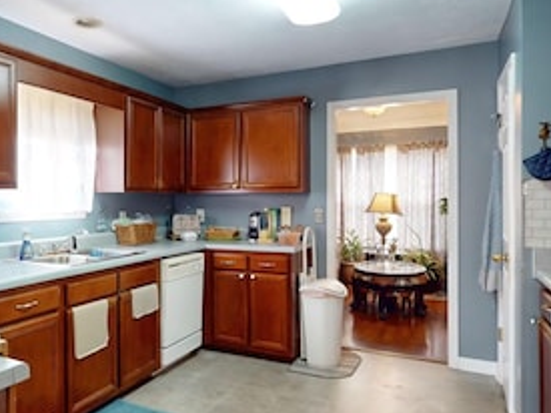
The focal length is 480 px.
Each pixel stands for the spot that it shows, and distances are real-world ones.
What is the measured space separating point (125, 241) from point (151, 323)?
82 centimetres

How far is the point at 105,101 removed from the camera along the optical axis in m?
3.31

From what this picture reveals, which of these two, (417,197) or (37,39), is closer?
(37,39)

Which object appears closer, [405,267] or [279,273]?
[279,273]

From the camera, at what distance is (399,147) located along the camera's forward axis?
23.9 feet

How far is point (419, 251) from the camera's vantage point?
7.15 meters

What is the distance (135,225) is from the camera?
152 inches

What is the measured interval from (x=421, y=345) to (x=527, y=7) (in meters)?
2.86

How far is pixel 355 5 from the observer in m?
3.10

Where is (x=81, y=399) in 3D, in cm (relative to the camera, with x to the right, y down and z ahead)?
(-111, 111, 258)

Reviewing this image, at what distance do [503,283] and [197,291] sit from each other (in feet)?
6.80

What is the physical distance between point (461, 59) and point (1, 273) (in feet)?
12.0

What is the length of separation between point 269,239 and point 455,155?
1561mm

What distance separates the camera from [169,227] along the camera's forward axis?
4752mm

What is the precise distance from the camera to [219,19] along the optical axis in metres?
3.09

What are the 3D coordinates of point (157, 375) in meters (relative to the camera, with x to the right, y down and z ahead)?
(-0.87, 1.22, 3.40)

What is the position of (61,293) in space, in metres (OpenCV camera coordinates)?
(-1.16, 0.48, 2.43)

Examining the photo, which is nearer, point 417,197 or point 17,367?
point 17,367

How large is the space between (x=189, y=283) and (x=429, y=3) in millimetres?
2473

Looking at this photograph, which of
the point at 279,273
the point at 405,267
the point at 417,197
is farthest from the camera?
the point at 417,197

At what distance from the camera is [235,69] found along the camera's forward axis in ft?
14.4

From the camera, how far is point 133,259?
3105mm

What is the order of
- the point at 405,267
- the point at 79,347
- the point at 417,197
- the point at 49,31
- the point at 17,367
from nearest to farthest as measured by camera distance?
1. the point at 17,367
2. the point at 79,347
3. the point at 49,31
4. the point at 405,267
5. the point at 417,197
